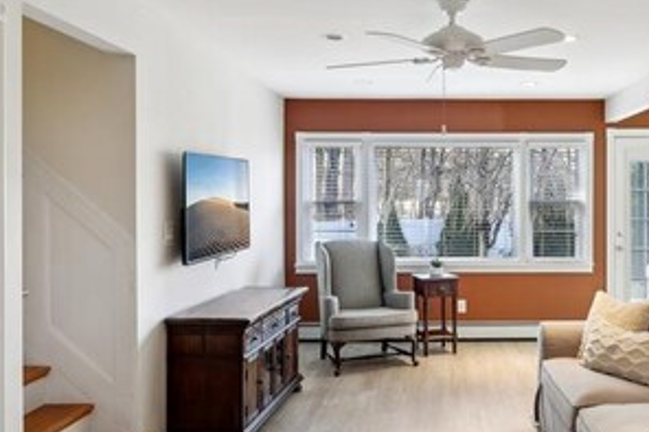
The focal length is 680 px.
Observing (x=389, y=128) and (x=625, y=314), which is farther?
(x=389, y=128)

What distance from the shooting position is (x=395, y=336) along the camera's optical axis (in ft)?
19.5

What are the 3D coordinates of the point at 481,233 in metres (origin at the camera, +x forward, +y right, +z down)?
(6.93, 1.66, 0.19)

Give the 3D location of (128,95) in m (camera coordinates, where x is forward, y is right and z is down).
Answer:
(3.73, -0.98, -0.62)

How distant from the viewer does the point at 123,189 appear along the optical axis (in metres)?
3.73

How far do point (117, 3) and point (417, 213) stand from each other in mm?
4131

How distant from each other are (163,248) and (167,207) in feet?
0.81

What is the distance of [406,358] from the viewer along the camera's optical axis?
625 centimetres

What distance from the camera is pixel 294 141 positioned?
7.15 m

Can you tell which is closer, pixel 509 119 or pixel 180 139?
pixel 180 139

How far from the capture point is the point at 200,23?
166 inches

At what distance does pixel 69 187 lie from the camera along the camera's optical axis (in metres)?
3.80

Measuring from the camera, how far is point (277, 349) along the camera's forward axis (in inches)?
192

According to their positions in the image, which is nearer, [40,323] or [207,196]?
[40,323]

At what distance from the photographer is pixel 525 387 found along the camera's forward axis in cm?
517

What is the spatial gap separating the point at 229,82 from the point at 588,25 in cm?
273

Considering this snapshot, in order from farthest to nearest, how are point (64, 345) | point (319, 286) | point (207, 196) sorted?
point (319, 286)
point (207, 196)
point (64, 345)

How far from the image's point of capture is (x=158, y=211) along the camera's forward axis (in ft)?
13.3

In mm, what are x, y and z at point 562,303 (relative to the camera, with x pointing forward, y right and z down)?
(6703, 2465, 914)

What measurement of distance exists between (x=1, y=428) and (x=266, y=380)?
2.09 metres

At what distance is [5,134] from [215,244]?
2102 millimetres

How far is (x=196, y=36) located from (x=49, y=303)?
184 centimetres

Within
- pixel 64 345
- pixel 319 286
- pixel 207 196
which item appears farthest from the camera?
pixel 319 286
